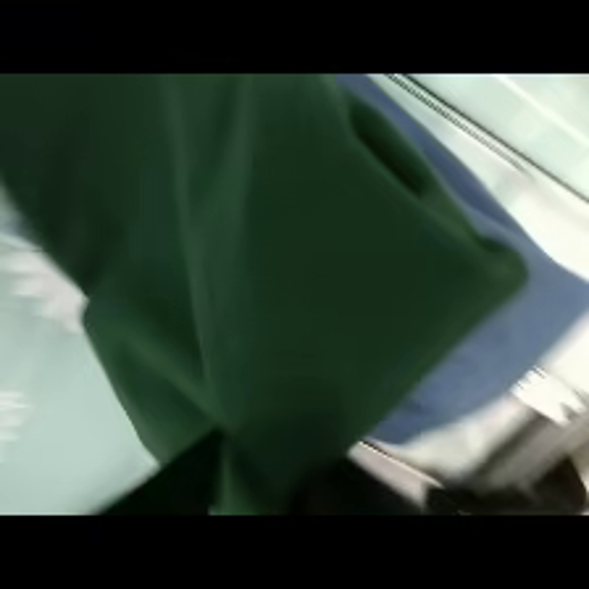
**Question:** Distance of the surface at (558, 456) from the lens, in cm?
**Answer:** 45.5

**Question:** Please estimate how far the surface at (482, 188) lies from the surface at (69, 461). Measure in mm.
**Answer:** 359

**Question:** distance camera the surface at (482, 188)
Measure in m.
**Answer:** 0.368

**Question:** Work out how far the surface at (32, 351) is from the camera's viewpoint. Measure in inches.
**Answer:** 17.4

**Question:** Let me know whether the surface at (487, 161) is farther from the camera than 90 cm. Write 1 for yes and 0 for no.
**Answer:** 0

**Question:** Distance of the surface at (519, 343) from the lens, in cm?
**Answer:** 41.7

